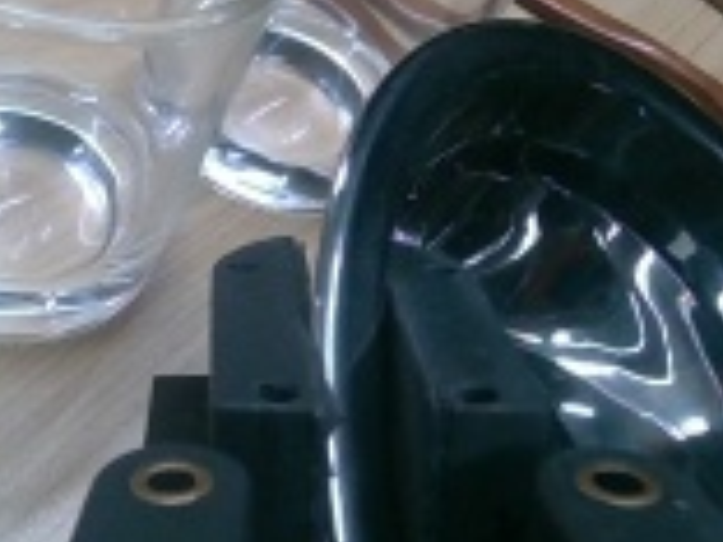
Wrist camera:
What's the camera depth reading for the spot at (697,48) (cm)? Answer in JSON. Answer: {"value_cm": 34.8}
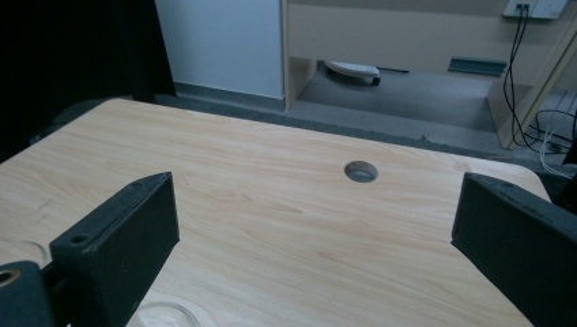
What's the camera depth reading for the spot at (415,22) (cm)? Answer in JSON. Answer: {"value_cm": 125.2}
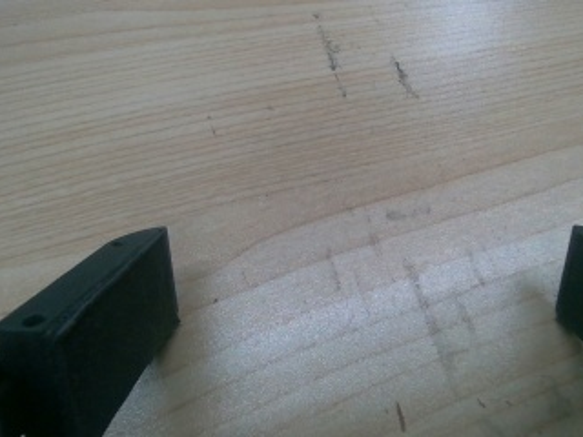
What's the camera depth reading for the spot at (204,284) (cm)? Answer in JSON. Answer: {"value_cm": 10.2}
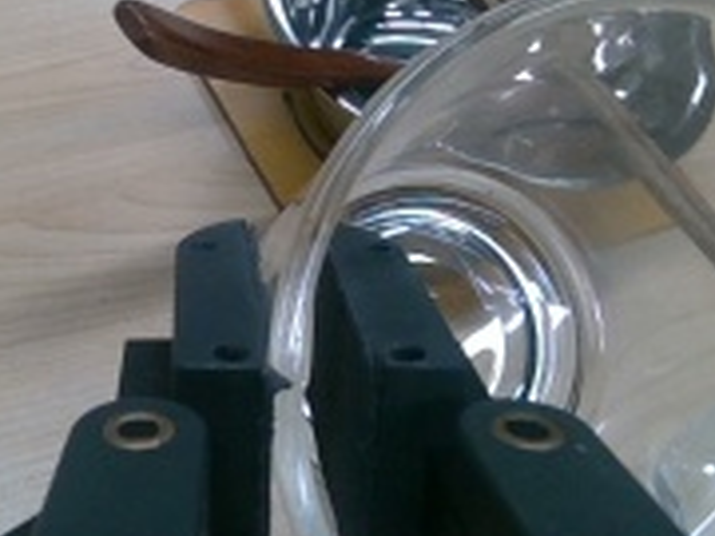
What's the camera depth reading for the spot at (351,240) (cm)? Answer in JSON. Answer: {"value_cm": 11.1}
